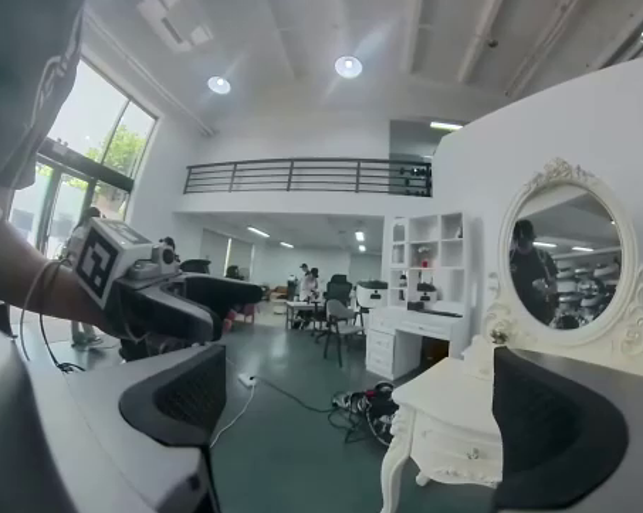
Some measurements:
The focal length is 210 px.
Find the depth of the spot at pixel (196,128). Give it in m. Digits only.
5.11
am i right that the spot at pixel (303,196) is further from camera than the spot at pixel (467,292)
Yes
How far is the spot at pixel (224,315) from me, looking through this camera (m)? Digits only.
0.28
